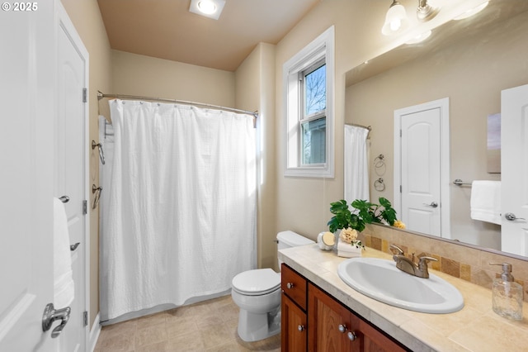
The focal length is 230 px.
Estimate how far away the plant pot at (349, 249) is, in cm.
127.7
